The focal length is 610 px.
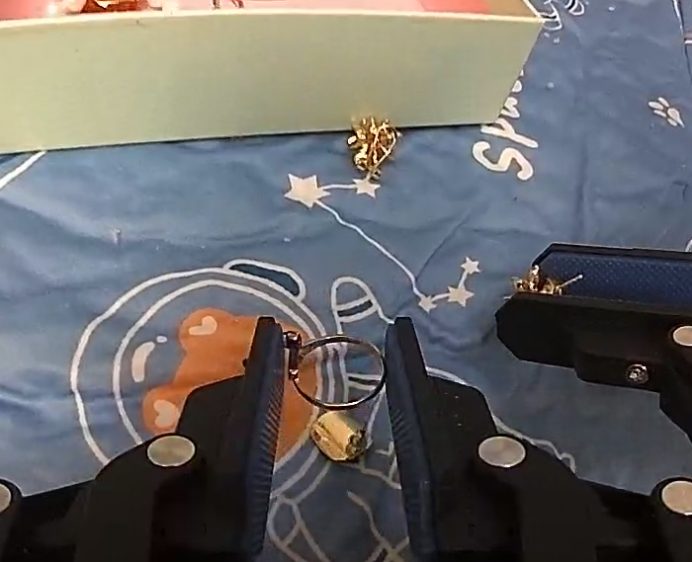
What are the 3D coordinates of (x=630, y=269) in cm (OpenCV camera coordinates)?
(7.3, -0.1, 14.4)

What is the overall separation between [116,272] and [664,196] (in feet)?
0.70

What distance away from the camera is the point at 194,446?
3.30 inches

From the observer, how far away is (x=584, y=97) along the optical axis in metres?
0.25

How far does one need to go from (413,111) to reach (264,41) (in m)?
0.06

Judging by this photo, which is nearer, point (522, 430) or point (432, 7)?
point (522, 430)

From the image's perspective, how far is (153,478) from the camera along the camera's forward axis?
0.253 feet

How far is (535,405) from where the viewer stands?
16.4cm

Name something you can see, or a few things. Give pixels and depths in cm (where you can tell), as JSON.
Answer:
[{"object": "small gold charm", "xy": [338, 438], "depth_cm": 14.6}, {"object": "thin ring", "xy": [335, 366]}, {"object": "pale green box", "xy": [224, 90], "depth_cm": 17.1}, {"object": "spiky gold earring", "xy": [533, 280]}]

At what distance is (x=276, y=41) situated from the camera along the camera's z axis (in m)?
0.16

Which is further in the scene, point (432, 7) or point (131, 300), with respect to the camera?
point (432, 7)

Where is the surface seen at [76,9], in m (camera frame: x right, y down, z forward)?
(-0.103, -0.100, 0.197)

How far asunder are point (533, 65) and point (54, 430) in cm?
23.6

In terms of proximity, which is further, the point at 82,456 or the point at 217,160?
the point at 217,160

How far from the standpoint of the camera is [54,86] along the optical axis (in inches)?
5.90

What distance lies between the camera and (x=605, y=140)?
0.780ft

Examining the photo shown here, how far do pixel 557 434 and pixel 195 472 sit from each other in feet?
0.37

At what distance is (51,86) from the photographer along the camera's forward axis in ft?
0.49
